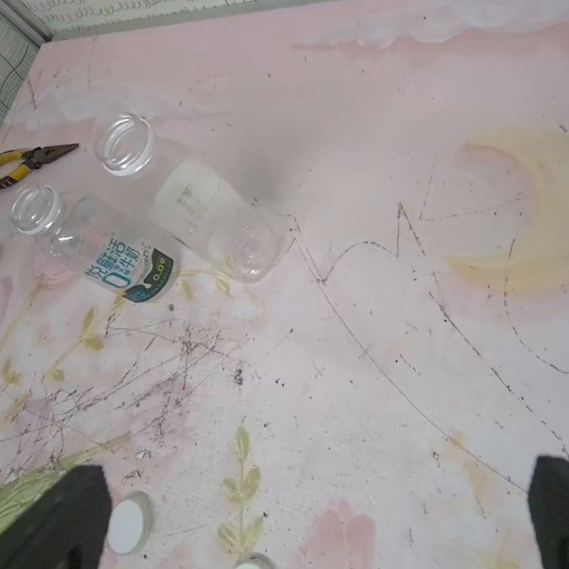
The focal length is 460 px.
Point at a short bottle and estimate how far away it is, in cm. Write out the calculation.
Location: (170, 189)
Endpoints: (161, 227), (206, 164)
Size in the image = √((206 - 161)² + (227 - 164)²) = 77 px
Real size ≈ 5.6 cm
Depth = focal length · real size / size in the image = 460 · 5.6 / 77 = 33.5 cm
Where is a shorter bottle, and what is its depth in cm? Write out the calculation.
Location: (110, 246)
Endpoints: (19, 195), (172, 282)
Size in the image = √((172 - 19)² + (282 - 195)²) = 176 px
Real size ≈ 15.7 cm
Depth = focal length · real size / size in the image = 460 · 15.7 / 176 = 41.0 cm
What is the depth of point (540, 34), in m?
0.461
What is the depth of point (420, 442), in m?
0.353
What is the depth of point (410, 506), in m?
0.339
